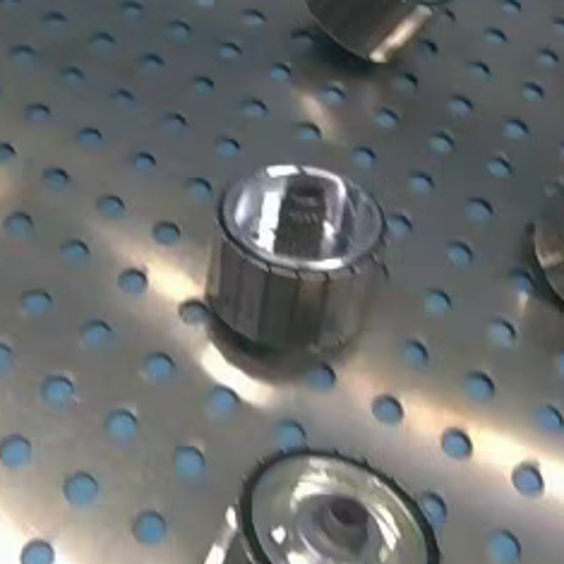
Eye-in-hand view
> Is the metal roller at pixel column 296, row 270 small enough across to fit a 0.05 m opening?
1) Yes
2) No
1
